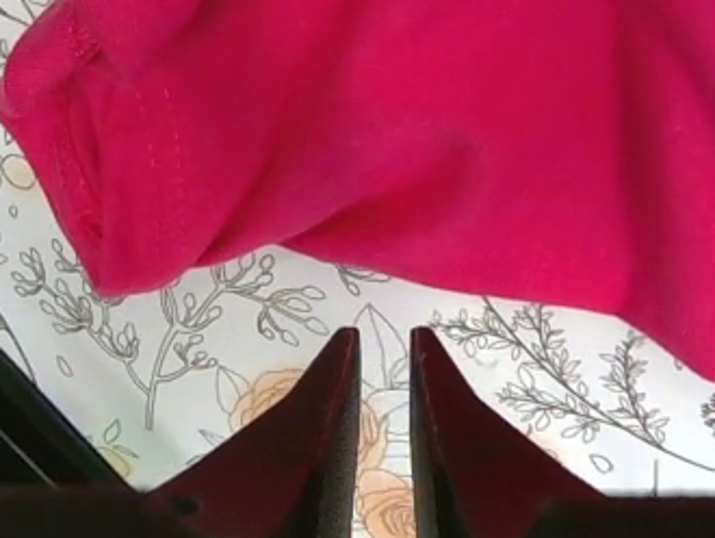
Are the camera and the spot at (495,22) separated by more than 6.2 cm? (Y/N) Y
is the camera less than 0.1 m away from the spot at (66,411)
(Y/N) N
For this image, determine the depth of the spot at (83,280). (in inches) About 8.6 in
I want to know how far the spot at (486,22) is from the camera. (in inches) About 6.1 in
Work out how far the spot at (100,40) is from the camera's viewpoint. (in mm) About 144 mm
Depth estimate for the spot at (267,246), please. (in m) About 0.190 m
